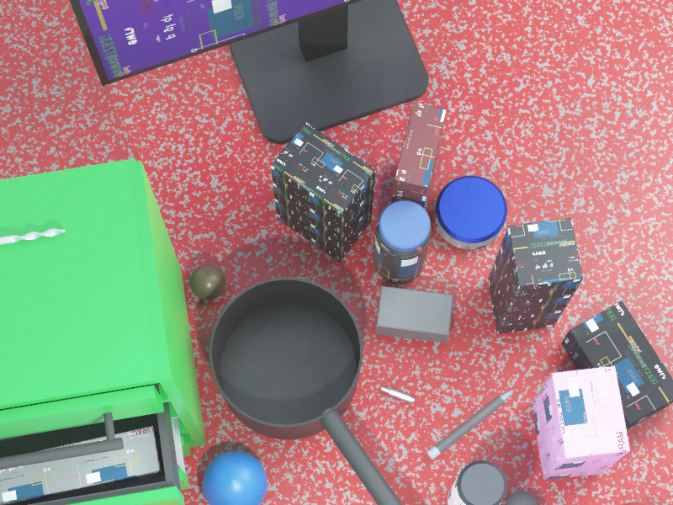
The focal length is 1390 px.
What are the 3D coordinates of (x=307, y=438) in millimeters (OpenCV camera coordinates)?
(-33, 214, 1599)

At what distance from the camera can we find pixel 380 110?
1717 mm

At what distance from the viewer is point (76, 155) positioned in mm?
1703

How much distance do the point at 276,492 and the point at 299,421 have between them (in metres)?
0.086

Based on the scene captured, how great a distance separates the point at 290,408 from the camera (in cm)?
160.5

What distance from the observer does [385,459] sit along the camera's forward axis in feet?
5.223

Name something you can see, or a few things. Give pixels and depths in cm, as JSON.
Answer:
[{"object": "marker", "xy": [468, 425], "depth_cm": 159.2}, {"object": "ball", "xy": [208, 282], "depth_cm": 161.1}]

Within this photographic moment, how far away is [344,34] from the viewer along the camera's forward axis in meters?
1.694

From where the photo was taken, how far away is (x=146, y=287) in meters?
1.277

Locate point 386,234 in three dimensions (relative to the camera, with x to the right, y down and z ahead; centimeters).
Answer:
(5.5, -2.0, 152.5)

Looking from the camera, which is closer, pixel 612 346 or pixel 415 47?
pixel 612 346

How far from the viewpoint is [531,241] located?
1456 mm

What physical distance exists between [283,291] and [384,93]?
29.6cm

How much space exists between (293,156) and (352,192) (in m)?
0.076

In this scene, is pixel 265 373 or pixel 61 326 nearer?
pixel 61 326

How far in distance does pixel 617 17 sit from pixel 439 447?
0.599m

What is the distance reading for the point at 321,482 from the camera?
1584 mm
